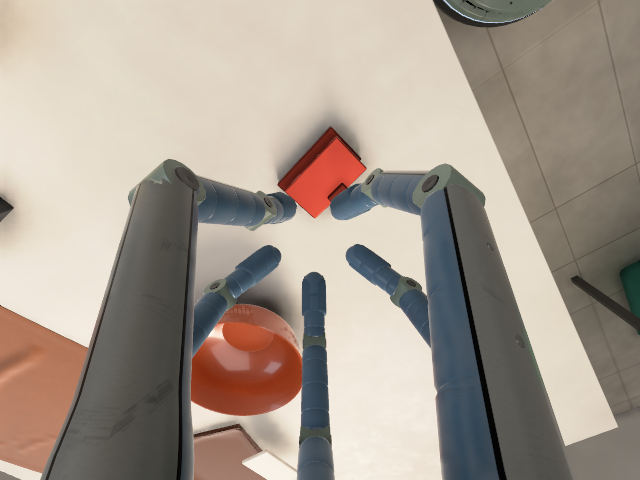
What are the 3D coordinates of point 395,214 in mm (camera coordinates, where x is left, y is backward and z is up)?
(-98, -382, 33)

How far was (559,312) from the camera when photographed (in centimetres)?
46.3

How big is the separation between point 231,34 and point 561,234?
57.64 inches

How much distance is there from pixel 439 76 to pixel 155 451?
1.217ft

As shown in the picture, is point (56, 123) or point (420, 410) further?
point (420, 410)

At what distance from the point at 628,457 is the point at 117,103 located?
2729mm

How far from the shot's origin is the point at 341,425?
580 millimetres

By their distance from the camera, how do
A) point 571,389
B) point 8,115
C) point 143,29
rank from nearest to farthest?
point 143,29 < point 8,115 < point 571,389

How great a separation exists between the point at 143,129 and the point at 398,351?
0.48 meters

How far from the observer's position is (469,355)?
4.4 cm

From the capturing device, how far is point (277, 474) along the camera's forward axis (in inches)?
22.03

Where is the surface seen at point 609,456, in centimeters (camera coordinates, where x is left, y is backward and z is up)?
(-166.7, -170.0, -124.7)

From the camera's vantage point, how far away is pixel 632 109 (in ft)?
3.37

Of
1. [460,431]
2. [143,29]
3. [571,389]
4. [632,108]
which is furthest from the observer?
[632,108]

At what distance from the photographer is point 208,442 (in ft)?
1.93

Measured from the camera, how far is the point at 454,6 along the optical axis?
715mm

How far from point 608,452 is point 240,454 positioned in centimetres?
228.6

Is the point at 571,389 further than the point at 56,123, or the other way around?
the point at 571,389

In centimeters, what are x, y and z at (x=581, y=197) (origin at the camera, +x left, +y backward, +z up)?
(-103.4, -116.7, 16.8)

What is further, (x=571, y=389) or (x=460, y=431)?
(x=571, y=389)

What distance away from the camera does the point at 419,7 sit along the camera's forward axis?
28.6 cm

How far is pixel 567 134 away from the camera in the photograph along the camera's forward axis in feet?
3.47

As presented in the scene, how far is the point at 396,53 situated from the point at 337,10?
0.07m
